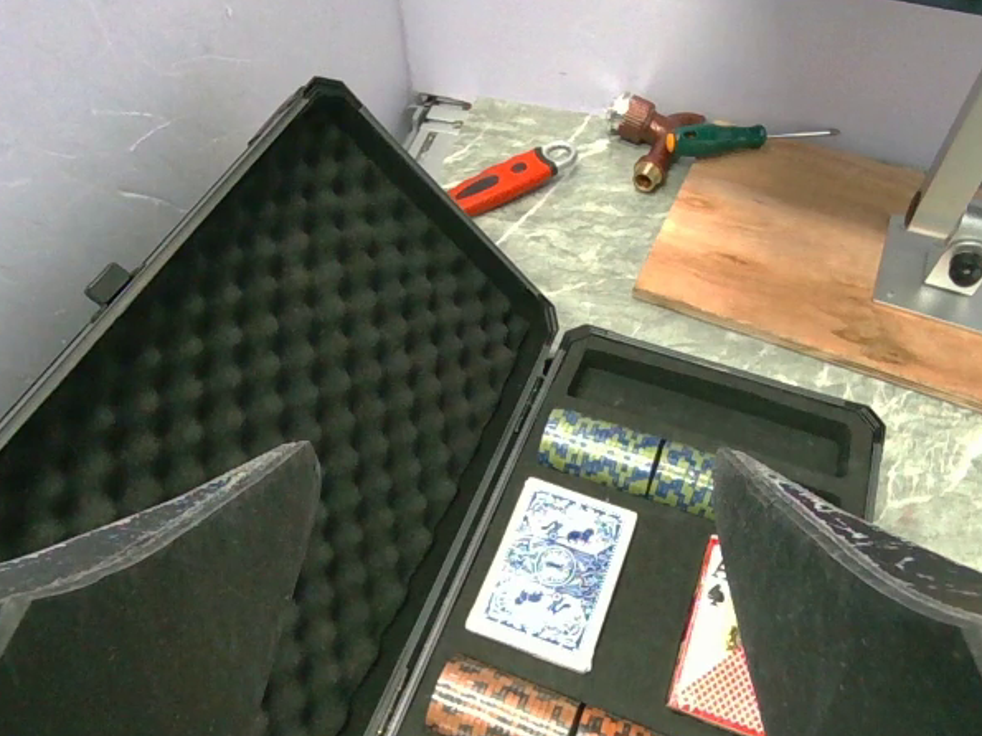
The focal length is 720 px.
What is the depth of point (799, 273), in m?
0.554
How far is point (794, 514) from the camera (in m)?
0.104
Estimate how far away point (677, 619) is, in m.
0.371
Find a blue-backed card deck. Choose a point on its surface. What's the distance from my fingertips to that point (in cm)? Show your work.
Where the fingertips would meet: pixel (511, 463), depth ≈ 14.9 cm
Blue-backed card deck: pixel (560, 560), depth ≈ 38.4 cm
Ahead = object depth − fingertip depth = 38.4 − 14.9 = 23.5 cm
Right of the fingertips ≈ 1.6 cm
Down from the fingertips ≈ 8.0 cm
Straight-line distance = √(ahead² + right² + down²) = √(23.5² + 1.6² + 8.0²) = 24.9 cm
